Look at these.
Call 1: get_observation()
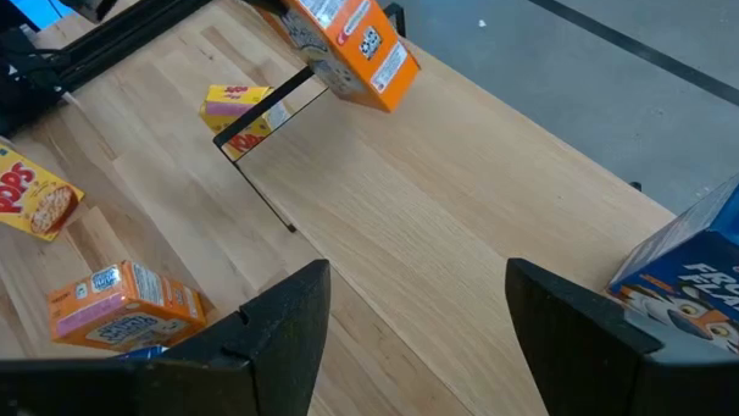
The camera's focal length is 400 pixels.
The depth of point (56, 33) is 69.7 cm.
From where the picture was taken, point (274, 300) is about 8.0 cm away.
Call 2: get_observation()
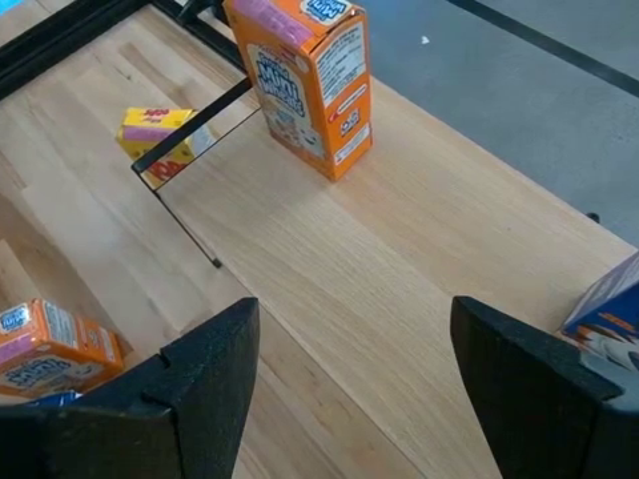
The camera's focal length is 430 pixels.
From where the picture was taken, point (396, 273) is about 28.8 cm away.
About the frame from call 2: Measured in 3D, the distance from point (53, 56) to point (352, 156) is 57.7 cm.
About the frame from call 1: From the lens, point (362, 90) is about 29.2 cm away.
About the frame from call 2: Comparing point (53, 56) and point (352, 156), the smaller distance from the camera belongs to point (352, 156).
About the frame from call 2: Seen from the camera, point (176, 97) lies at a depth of 58.7 cm.
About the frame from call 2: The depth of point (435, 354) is 26.3 cm.
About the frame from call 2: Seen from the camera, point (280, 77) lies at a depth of 25.7 cm.
